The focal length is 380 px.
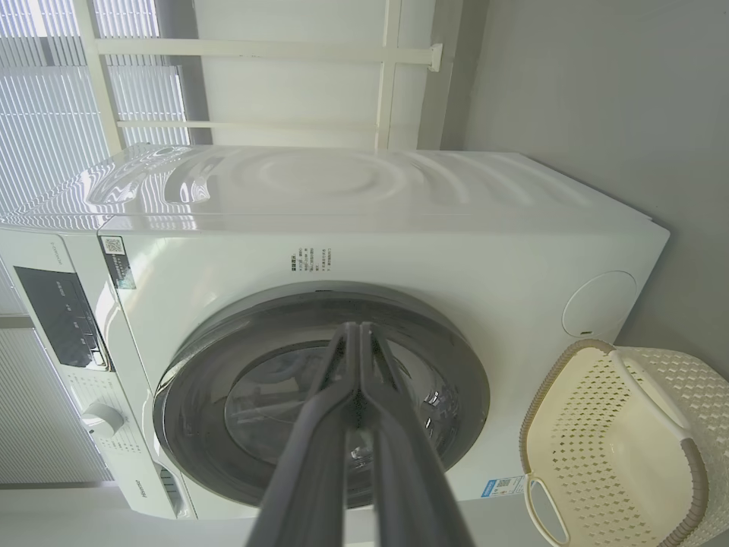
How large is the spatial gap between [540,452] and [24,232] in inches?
28.59

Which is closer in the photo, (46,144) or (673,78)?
(673,78)

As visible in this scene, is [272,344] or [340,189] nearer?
[272,344]

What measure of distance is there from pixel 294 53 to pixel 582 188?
30.52 inches

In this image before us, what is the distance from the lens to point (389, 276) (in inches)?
16.99

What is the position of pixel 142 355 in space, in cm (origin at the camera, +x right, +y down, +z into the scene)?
(-28.2, 10.4, 45.3)

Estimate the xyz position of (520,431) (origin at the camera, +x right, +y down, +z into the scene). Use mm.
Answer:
(255, 261, 621)

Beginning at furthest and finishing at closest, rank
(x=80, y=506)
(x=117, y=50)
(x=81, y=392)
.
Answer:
(x=80, y=506), (x=117, y=50), (x=81, y=392)

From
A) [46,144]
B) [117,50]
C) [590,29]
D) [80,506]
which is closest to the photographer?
[590,29]

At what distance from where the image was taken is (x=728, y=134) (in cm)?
39.7

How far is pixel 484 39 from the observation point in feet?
3.01

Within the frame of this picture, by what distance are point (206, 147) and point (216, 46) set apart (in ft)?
1.49

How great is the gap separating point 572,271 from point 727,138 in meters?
0.21

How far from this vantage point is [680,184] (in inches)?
18.04

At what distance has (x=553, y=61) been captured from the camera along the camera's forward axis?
0.69m

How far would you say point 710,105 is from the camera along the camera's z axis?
416mm

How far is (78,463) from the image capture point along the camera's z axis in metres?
1.61

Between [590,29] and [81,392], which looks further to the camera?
[590,29]

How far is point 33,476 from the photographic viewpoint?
63.81 inches

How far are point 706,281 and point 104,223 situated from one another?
26.52 inches

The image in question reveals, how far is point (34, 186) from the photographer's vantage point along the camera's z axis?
41.35 inches

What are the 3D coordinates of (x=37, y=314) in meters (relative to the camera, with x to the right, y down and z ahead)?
(-0.397, 0.050, 0.421)

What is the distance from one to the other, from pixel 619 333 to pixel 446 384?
257 mm
